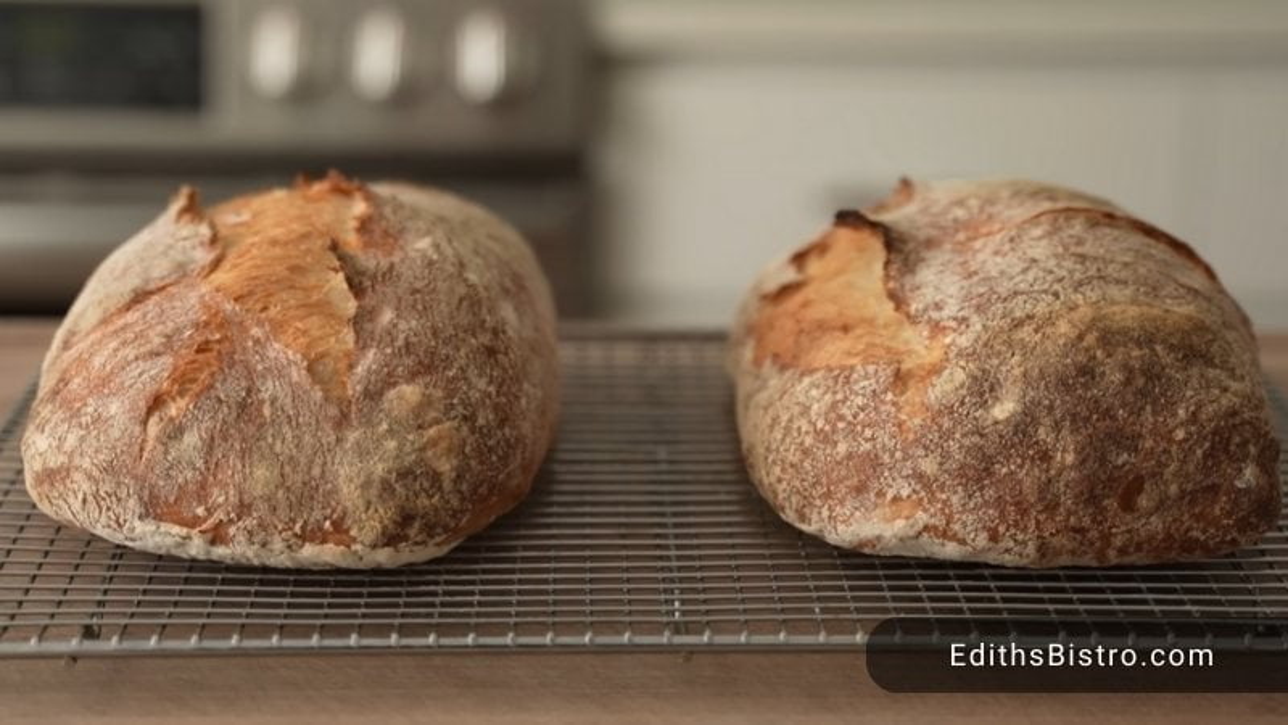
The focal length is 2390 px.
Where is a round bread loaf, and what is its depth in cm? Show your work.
Pixel: (298, 381)
Endpoints: (28, 429), (554, 337)
Size in pixels = √((554 - 28)² + (429 - 337)²) = 534 px
True size ≈ 17.7 cm
Distance = focal length × true size / size in pixels = 2390 × 17.7 / 534 = 79.2 cm
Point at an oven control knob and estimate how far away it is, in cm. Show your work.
Pixel: (490, 58)
Endpoints: (485, 8), (495, 103)
Size in pixels = √((495 - 485)² + (103 - 8)²) = 96 px
True size ≈ 4.9 cm
Distance = focal length × true size / size in pixels = 2390 × 4.9 / 96 = 122.0 cm
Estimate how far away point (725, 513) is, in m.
0.834
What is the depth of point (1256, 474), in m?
0.794
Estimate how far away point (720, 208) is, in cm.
125.6
